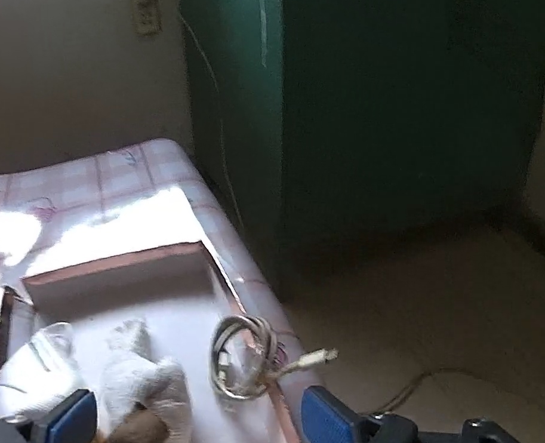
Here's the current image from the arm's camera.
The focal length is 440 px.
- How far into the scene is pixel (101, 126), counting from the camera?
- roughly 114.2 centimetres
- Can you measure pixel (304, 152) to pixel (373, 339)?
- roughly 40.8 centimetres
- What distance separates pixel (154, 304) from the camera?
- roughly 35.1 centimetres
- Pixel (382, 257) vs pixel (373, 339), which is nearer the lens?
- pixel (373, 339)
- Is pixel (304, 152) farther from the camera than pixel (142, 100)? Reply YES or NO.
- NO
